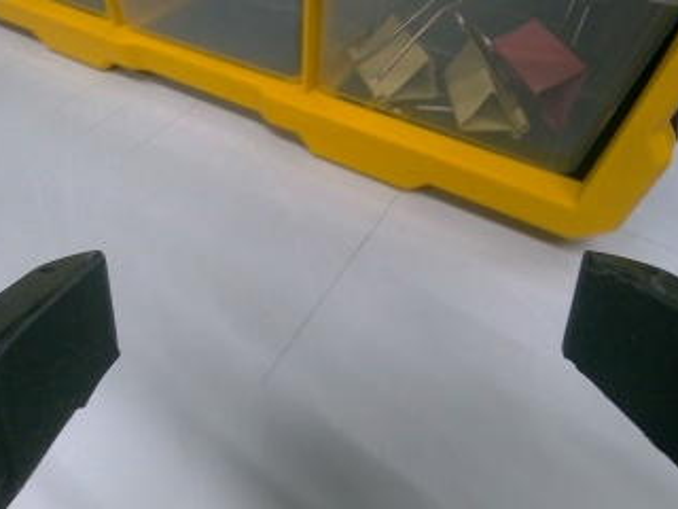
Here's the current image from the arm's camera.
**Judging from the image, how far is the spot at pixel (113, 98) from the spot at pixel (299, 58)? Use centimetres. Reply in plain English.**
The spot at pixel (113, 98) and the spot at pixel (299, 58) are 11.2 cm apart.

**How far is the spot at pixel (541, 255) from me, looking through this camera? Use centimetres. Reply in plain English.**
The distance between the lens and the spot at pixel (541, 255) is 19.0 cm.

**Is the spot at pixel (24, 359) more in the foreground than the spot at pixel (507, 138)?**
Yes

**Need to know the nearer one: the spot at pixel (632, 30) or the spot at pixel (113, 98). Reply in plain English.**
Of the spot at pixel (632, 30) and the spot at pixel (113, 98), the camera is closer to the spot at pixel (632, 30).

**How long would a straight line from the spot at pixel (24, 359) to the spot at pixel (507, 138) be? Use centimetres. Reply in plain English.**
As the crow flies, the spot at pixel (24, 359) to the spot at pixel (507, 138) is 17.1 cm.

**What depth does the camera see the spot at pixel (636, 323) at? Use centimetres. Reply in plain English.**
The camera is separated from the spot at pixel (636, 323) by 7.7 cm.

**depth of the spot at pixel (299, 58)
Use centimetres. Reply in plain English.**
The spot at pixel (299, 58) sits 20.0 cm from the camera.

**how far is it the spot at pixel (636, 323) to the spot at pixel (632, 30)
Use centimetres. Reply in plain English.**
A string stretched from the spot at pixel (636, 323) to the spot at pixel (632, 30) would measure 10.5 cm.

